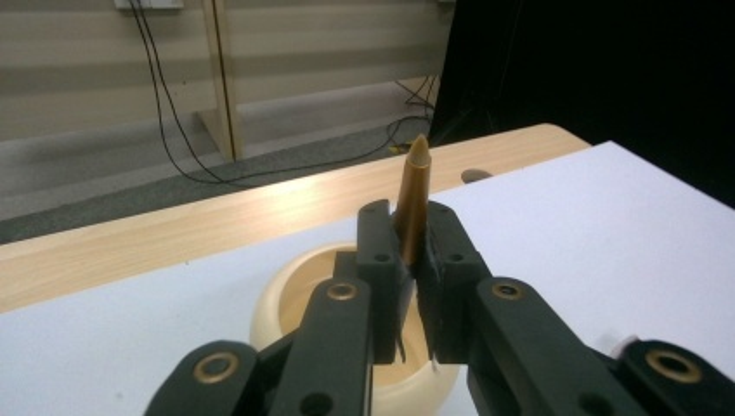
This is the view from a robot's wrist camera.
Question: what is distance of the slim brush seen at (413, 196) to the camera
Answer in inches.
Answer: 3.5

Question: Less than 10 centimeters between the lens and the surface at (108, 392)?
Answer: Nope.

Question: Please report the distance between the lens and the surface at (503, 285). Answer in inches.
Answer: 2.9

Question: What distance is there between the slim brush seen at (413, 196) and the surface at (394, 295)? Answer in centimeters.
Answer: 2.4

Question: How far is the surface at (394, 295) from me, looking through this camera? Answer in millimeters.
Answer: 80

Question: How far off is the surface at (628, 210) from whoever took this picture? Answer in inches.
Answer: 17.4

